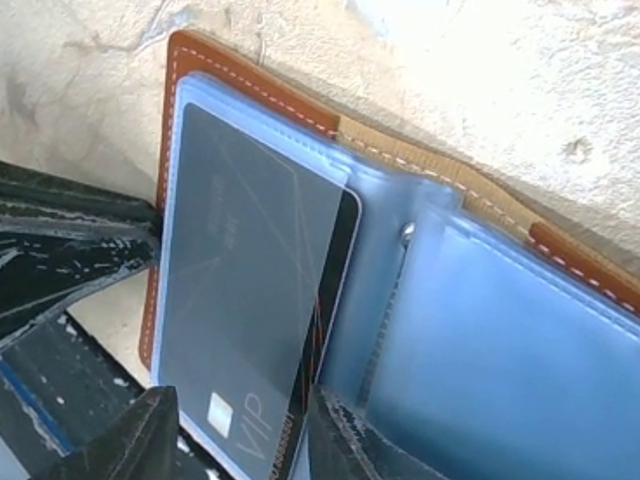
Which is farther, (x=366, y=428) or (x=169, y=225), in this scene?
(x=169, y=225)

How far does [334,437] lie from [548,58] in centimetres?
6.7

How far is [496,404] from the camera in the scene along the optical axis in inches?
4.65

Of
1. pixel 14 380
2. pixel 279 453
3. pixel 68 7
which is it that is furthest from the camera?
pixel 14 380

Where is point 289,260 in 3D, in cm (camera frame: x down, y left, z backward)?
(0.4, 0.7, -14.4)

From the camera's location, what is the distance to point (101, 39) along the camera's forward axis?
191mm

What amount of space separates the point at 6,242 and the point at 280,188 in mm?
74

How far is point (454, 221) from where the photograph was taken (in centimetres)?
11.9

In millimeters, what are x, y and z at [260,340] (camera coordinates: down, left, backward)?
(23, 14, -157)

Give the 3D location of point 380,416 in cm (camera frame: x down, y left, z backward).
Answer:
(3.6, -1.2, -13.7)

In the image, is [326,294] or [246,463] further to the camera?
[246,463]

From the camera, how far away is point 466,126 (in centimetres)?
12.3

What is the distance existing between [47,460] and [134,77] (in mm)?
184

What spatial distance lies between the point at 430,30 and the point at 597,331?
0.06m

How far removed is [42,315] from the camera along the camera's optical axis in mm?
181

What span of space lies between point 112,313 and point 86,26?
91 mm

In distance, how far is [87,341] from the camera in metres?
0.24

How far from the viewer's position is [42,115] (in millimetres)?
225

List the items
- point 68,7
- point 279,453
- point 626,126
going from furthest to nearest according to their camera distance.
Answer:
point 68,7, point 279,453, point 626,126

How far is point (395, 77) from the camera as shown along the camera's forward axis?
13.0 cm

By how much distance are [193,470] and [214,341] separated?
0.06 m

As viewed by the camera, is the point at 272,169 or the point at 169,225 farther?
the point at 169,225

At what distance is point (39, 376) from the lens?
0.910 ft
